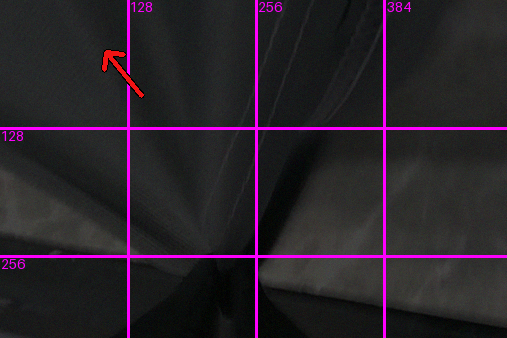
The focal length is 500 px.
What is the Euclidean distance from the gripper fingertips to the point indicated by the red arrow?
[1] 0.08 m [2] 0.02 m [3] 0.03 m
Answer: 1
